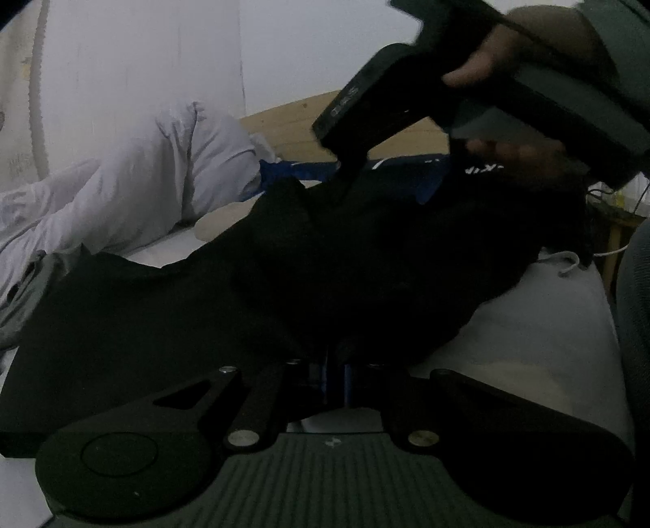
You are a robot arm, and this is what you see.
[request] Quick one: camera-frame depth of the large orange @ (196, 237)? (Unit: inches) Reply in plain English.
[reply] This photo doesn't show any large orange.
